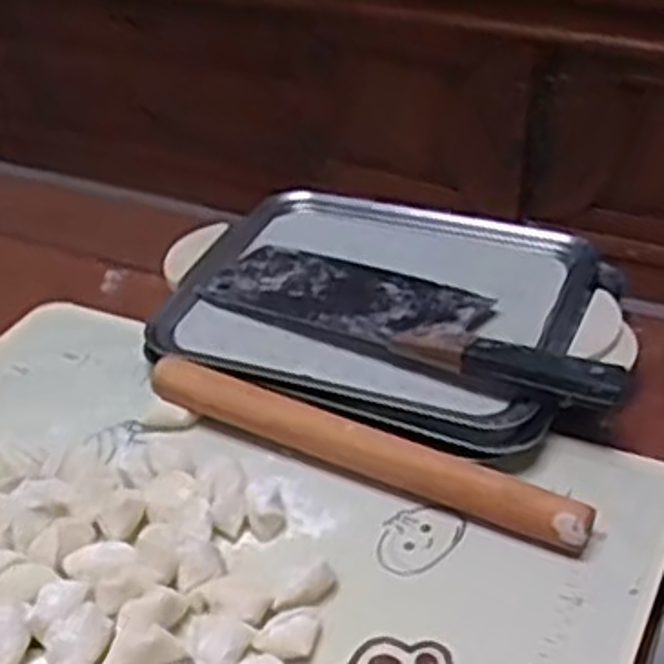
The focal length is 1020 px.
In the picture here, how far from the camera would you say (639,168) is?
4.988ft

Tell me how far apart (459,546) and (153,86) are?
1.49 meters

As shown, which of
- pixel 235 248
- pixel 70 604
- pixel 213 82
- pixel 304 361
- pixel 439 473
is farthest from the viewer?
pixel 213 82

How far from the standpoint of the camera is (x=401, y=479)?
21.53 inches

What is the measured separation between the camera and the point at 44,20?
73.10 inches

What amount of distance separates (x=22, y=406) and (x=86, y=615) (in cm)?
20.8

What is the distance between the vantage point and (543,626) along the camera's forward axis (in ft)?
1.56

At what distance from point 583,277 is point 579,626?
287mm

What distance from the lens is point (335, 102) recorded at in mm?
1724

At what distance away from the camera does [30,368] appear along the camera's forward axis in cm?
67.4

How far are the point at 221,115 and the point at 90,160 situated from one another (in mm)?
308

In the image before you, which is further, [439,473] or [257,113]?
[257,113]

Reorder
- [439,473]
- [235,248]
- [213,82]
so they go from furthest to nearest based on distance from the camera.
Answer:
[213,82] > [235,248] > [439,473]

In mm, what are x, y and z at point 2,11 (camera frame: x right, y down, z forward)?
(-570, -549, 1878)

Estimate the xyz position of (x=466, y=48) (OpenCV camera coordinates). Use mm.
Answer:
(197, -407, 1527)

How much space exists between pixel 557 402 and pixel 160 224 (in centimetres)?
37.3

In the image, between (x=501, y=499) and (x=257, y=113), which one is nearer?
(x=501, y=499)

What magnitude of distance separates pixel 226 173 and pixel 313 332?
1327mm

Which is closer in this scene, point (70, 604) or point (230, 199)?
point (70, 604)

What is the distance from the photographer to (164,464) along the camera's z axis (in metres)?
0.57

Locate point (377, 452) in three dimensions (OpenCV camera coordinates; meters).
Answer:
(0.025, 0.067, 0.557)

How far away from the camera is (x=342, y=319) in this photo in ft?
2.11

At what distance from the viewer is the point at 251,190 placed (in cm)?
193.6
